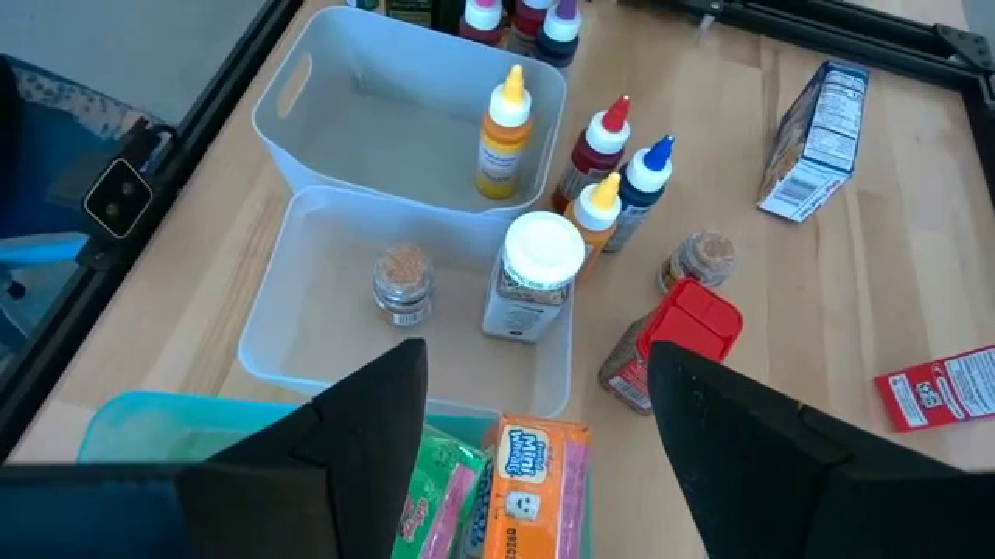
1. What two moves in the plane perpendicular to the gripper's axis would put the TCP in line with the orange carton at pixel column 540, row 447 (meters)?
Aligning the claw with the orange carton at pixel column 540, row 447 in the gripper's own frame takes 0.008 meters to the right and 0.084 meters down.
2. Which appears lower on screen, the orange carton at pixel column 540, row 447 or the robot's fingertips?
In the image, the orange carton at pixel column 540, row 447 appears lower than the robot's fingertips.
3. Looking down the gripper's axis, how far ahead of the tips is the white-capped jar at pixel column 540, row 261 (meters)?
Approx. 0.162 meters.
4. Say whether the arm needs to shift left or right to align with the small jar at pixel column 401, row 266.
I'm going with left.
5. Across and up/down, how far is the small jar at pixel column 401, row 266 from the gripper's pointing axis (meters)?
The in-plane displacement from the gripper axis to the small jar at pixel column 401, row 266 amounts to 0.069 meters to the left and 0.048 meters down.
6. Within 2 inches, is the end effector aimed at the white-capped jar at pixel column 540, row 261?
Yes.
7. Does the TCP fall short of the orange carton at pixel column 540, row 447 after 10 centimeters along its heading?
No.
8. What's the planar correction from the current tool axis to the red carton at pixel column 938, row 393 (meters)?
The sideways and vertical offset from the gripper's axis to the red carton at pixel column 938, row 393 is 0.291 meters to the right and 0.139 meters down.
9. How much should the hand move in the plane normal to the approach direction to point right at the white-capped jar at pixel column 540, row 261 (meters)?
You'd move 0.013 meters to the right and 0.033 meters down.
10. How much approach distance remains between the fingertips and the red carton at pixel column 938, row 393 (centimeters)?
About 19.6 centimeters along the axis.
